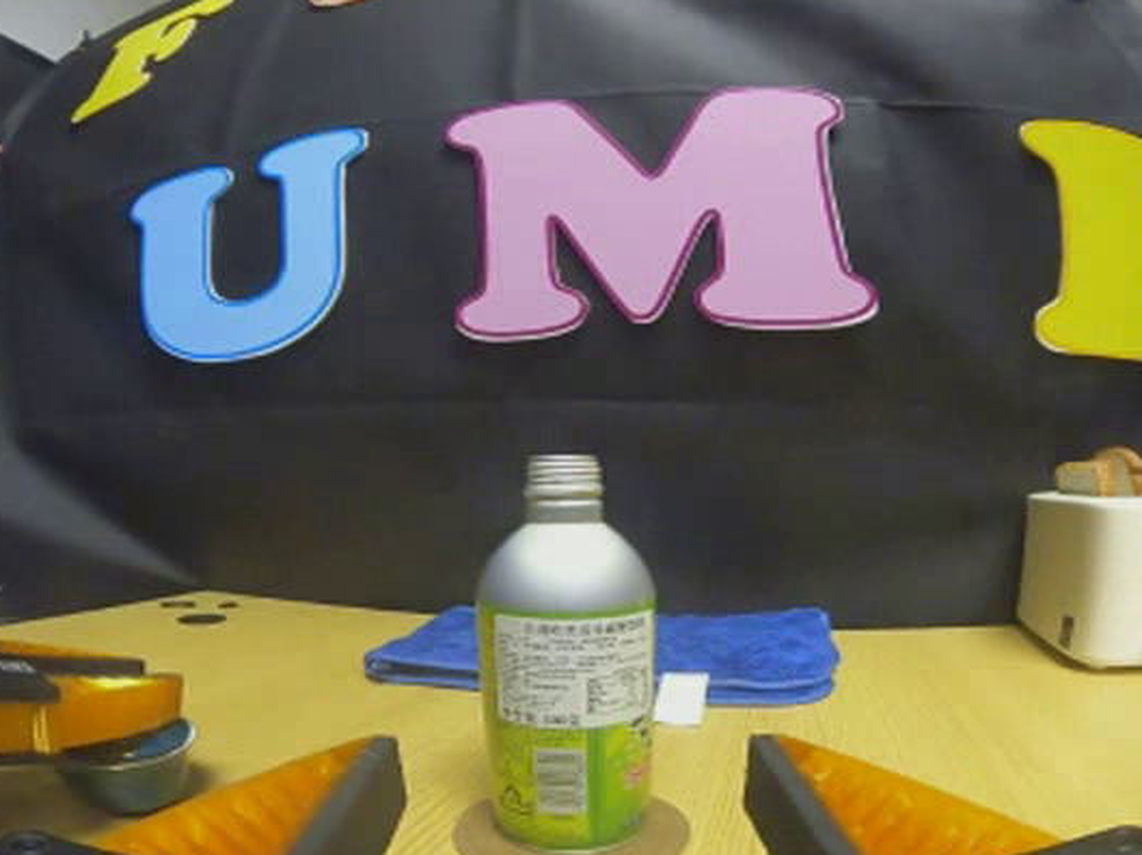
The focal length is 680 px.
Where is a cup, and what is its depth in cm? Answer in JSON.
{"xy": [132, 767], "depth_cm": 22.2}
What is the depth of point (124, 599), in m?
0.652
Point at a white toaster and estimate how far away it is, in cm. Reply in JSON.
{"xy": [1121, 573], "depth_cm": 35.3}
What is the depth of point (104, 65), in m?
0.596
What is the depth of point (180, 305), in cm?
62.4
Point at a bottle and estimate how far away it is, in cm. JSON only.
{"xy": [566, 653], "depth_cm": 23.4}
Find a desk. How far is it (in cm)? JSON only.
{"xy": [1132, 739], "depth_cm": 26.2}
